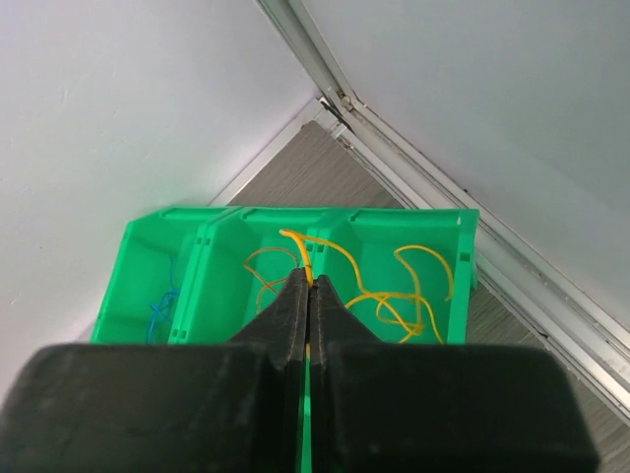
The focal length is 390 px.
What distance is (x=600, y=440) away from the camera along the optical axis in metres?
0.272

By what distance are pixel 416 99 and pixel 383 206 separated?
0.118m

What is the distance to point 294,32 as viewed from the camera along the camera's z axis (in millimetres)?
392

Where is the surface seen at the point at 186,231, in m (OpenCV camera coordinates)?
(-0.161, -0.006, 0.478)

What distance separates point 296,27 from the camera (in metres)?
0.385

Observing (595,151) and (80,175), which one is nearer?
(595,151)

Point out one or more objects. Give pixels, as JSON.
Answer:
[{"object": "yellow cable", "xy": [394, 296]}]

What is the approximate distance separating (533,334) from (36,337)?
23.06 inches

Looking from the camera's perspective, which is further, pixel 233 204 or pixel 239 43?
pixel 233 204

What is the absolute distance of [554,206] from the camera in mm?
248

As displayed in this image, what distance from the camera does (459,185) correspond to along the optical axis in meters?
0.396

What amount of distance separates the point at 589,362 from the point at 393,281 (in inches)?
6.40

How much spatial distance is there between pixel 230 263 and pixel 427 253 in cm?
19.4

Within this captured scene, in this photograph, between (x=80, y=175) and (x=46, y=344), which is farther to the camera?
(x=46, y=344)

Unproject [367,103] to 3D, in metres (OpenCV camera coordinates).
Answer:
(0.060, -0.154, 0.449)

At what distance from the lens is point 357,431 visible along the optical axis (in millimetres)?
30

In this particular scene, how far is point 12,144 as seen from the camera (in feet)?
1.100

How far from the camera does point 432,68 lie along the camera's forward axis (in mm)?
237
